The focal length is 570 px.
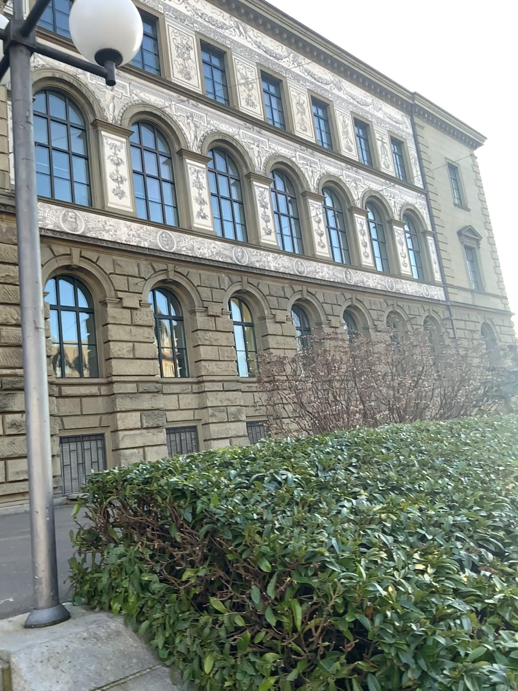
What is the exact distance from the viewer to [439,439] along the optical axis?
3492mm

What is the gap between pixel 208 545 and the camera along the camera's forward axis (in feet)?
7.83

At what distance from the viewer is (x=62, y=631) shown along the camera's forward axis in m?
2.56

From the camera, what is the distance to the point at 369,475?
2.77 m

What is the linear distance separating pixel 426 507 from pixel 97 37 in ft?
11.3

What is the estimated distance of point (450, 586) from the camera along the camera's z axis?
1978mm

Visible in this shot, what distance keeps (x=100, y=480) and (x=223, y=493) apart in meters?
1.03

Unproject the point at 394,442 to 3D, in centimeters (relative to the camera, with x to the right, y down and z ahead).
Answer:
(79, 61, 335)

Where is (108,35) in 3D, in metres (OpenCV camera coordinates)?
(-0.98, -1.97, 3.74)

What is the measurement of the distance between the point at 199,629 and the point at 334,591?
66cm

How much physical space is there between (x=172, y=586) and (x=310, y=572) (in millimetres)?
710

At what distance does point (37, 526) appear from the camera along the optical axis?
280 cm

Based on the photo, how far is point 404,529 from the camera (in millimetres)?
2311

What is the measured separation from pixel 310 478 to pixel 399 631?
94 cm

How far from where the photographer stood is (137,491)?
2.81 metres

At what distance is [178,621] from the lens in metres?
2.38

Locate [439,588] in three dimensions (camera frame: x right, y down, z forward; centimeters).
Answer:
(62, 86, 197)
